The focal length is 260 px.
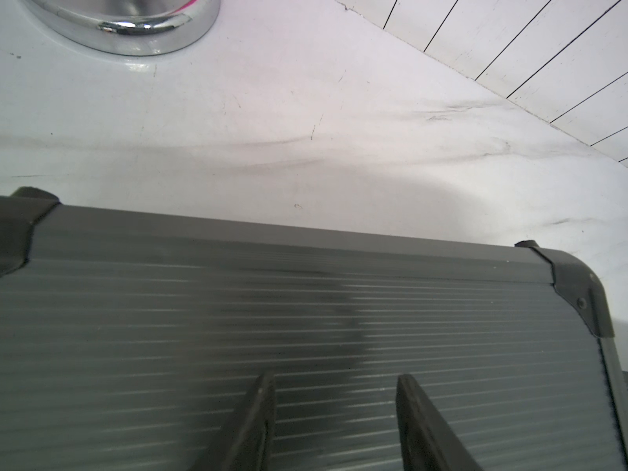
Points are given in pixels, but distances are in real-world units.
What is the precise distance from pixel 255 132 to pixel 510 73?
33.2 cm

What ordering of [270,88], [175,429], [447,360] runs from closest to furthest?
[175,429]
[447,360]
[270,88]

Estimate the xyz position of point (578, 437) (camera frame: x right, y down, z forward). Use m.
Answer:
(0.142, 0.101, 0.138)

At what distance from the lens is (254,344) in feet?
0.34

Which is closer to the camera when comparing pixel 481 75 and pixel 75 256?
pixel 75 256

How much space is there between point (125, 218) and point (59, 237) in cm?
2.2

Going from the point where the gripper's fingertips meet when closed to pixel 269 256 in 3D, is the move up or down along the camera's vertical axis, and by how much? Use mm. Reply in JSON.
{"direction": "up", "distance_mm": 42}

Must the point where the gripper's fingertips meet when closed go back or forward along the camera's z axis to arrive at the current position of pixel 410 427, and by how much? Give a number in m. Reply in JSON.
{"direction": "back", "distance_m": 0.021}

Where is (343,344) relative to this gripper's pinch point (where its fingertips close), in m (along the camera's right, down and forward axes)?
(0.011, -0.007, 0.018)

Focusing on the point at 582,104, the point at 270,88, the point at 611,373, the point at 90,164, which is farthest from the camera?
the point at 582,104

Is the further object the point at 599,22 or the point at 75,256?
the point at 599,22

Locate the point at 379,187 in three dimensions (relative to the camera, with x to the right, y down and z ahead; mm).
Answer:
(63, -43, 249)

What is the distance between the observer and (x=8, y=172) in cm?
17.2

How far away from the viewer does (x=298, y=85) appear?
0.811 ft

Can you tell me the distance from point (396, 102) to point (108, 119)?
0.847 ft

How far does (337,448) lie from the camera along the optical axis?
0.326ft

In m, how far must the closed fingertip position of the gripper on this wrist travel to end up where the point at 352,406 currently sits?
0.02

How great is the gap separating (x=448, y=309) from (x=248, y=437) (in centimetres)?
10.8

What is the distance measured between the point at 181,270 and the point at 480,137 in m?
0.34

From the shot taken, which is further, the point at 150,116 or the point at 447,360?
the point at 150,116

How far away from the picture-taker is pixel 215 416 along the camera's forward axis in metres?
0.09

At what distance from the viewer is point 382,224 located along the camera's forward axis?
24.0 centimetres

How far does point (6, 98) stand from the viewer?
180 millimetres

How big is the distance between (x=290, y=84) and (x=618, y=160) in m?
0.50

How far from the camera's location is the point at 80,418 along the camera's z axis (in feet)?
0.28

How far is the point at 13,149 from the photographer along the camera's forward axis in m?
0.17

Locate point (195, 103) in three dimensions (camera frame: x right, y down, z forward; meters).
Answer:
(-0.097, -0.102, 0.219)
